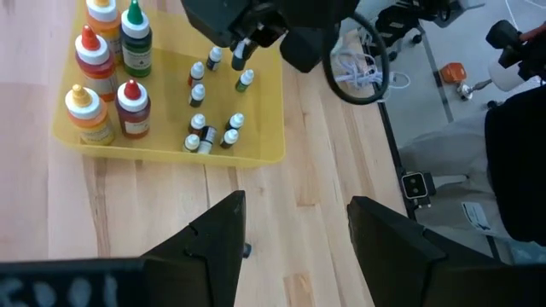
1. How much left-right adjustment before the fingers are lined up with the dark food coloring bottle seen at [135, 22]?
left by 16.1 centimetres
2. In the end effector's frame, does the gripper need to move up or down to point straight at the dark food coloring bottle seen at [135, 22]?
up
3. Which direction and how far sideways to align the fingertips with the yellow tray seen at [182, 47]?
left by 14.9 centimetres
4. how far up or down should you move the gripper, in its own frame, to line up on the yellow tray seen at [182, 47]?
up by 6.8 centimetres
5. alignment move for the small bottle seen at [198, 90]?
left by 11.3 centimetres and up by 1.2 centimetres
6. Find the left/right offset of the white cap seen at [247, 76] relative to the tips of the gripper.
left by 5.2 centimetres
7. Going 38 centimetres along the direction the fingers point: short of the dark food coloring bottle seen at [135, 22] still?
nope
